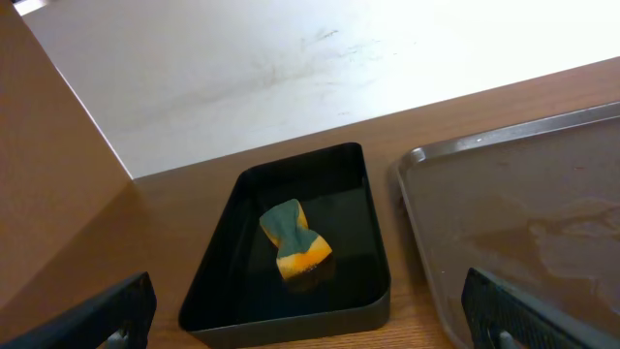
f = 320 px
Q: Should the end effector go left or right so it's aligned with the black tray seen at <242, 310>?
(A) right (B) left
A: B
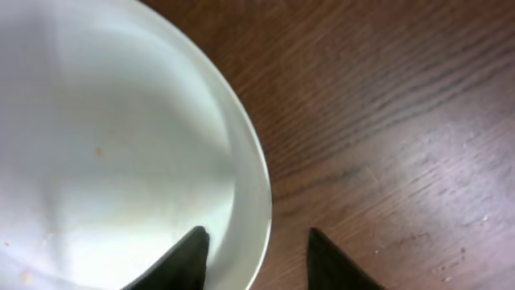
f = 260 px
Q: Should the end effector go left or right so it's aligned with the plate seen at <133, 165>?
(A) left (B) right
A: A
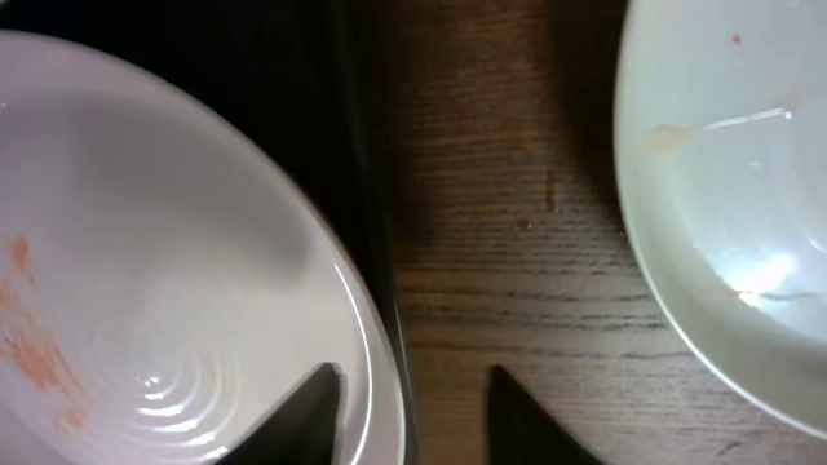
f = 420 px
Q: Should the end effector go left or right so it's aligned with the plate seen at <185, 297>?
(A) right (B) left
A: B
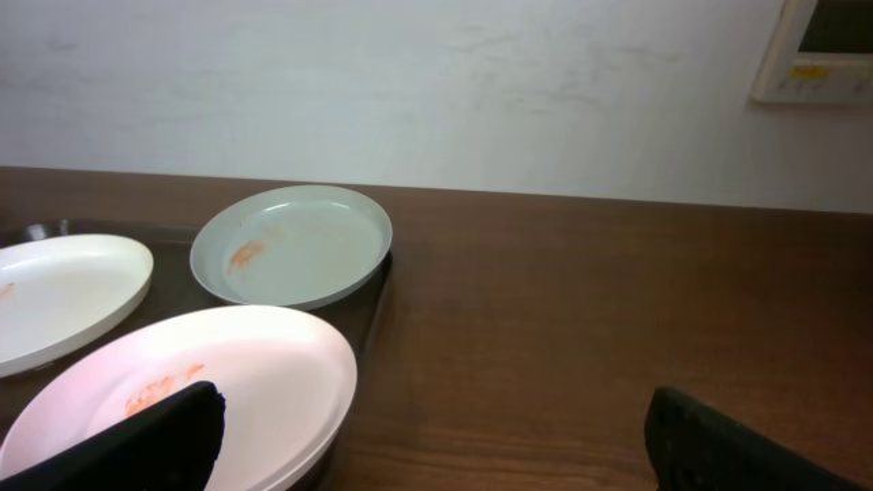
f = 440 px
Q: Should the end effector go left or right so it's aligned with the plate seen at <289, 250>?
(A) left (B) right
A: A
